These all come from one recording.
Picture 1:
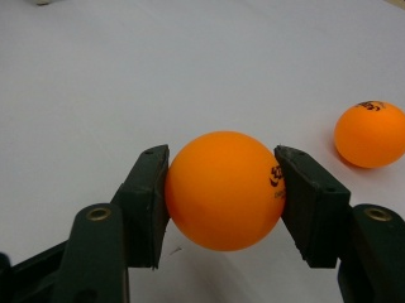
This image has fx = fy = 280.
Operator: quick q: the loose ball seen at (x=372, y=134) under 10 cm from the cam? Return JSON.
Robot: {"result": false}
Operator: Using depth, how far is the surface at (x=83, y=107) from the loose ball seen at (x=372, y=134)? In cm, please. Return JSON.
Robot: {"result_cm": 17.5}
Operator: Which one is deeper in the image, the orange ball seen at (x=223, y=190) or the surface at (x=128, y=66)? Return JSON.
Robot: {"result": "surface at (x=128, y=66)"}
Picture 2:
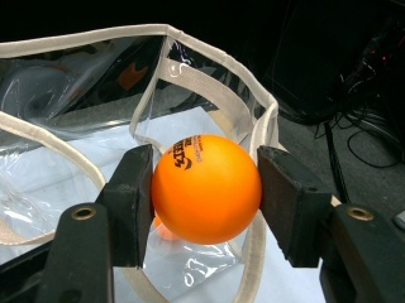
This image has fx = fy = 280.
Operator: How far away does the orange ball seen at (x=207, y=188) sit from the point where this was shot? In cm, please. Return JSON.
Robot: {"result_cm": 8.7}
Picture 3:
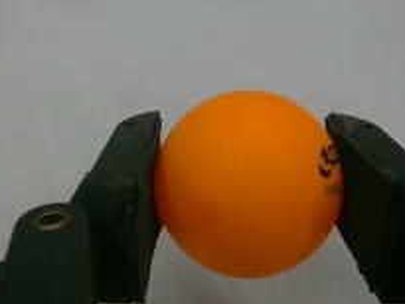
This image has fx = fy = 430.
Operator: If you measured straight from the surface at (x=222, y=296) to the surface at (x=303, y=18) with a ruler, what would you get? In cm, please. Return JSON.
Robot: {"result_cm": 14.7}
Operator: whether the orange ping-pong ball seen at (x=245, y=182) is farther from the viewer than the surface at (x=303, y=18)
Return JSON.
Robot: {"result": false}
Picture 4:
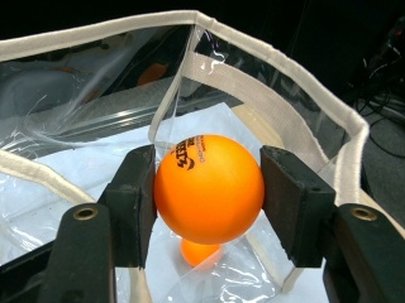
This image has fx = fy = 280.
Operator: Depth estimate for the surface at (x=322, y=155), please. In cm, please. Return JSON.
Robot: {"result_cm": 17.8}
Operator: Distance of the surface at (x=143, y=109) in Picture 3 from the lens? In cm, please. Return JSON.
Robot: {"result_cm": 17.5}
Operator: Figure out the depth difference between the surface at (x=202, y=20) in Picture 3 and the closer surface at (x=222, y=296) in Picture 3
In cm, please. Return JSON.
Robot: {"result_cm": 7.1}
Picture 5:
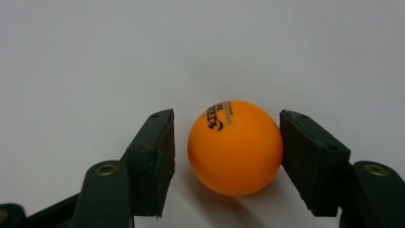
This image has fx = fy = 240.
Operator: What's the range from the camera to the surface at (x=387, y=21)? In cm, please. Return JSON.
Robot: {"result_cm": 16.2}
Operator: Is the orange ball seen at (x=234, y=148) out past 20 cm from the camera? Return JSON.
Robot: {"result": false}
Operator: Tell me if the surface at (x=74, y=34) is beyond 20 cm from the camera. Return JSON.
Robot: {"result": false}
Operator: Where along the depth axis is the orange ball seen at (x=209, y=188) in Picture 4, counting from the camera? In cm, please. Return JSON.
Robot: {"result_cm": 8.6}
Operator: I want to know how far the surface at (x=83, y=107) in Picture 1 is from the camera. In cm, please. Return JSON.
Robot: {"result_cm": 18.1}
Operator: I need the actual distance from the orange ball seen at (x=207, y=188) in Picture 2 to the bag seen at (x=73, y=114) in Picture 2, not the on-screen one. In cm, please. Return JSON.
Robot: {"result_cm": 25.6}
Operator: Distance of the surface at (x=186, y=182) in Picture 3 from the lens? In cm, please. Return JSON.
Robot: {"result_cm": 7.1}
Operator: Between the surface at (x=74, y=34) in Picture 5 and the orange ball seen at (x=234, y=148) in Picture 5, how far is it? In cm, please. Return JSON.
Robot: {"result_cm": 14.4}
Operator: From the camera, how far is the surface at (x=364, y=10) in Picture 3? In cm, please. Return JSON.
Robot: {"result_cm": 22.6}
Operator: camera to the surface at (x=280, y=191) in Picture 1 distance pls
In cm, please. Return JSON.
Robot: {"result_cm": 7.5}
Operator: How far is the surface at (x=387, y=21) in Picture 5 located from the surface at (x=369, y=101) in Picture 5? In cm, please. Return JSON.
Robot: {"result_cm": 7.1}
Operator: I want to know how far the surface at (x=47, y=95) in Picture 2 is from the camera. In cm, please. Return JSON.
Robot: {"result_cm": 25.2}
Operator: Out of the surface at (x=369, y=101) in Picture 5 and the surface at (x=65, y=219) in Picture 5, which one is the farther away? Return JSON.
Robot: {"result": "surface at (x=369, y=101) in Picture 5"}
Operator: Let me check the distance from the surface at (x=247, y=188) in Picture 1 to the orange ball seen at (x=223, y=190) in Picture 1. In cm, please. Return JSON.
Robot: {"result_cm": 0.6}
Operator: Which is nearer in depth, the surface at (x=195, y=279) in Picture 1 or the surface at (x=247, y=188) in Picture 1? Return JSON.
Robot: {"result": "surface at (x=247, y=188) in Picture 1"}
